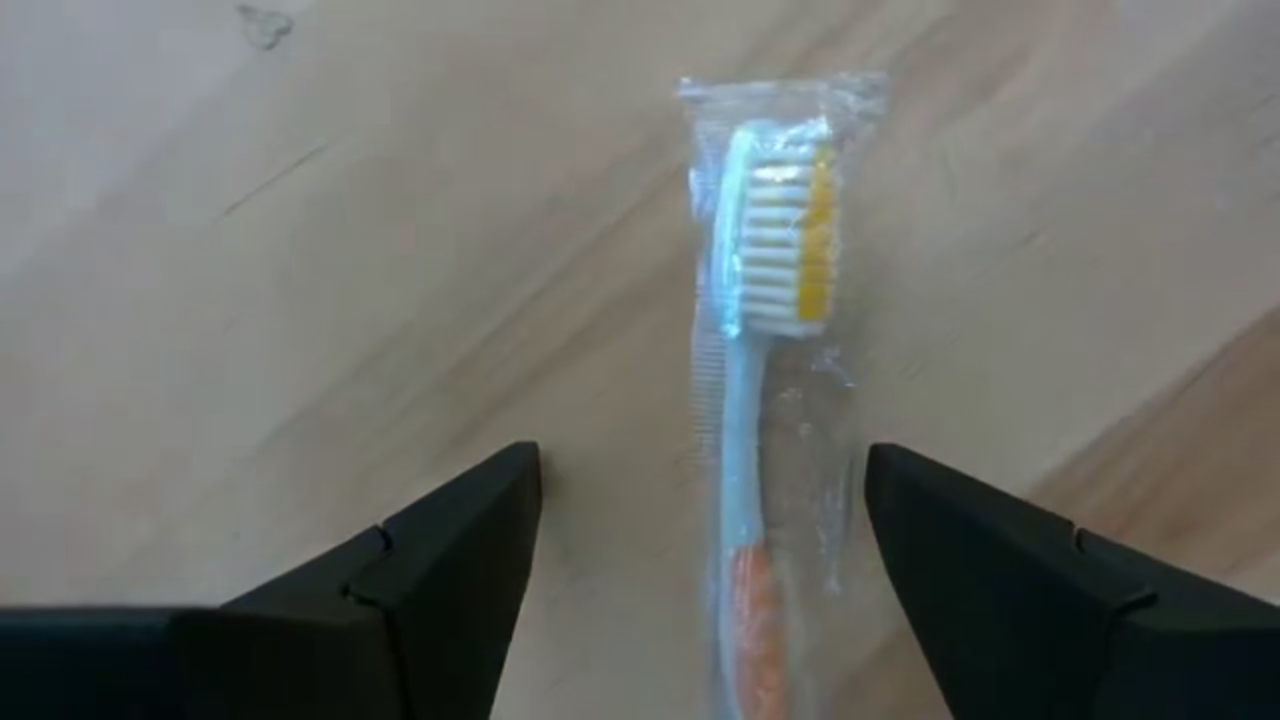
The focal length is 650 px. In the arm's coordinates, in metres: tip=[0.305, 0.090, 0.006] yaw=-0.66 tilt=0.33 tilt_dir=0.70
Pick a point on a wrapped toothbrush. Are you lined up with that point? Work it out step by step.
Wrapped toothbrush: pixel (759, 341)
Where the gripper would land: (701, 475)
Offset right in the image ≈ 0.009 m
Offset up in the image ≈ 0.023 m
Image right, in the arm's axes = (cos(yaw), sin(yaw)) = (cos(-0.66), sin(-0.66)) = (0.790, -0.613)
Image up, in the arm's axes = (-sin(yaw), cos(yaw)) = (0.613, 0.790)
Move = offset right · image right + offset up · image up = 0.009 · (0.790, -0.613) + 0.023 · (0.613, 0.790) = (0.021, 0.013) m
Goal = tip + move = (0.305, 0.090) + (0.021, 0.013) = (0.326, 0.103) m
Distance to move = √(0.021² + 0.013²) = 0.025 m
Lined up (within 0.02 m)? 0.025 ≥ 0.02, so no
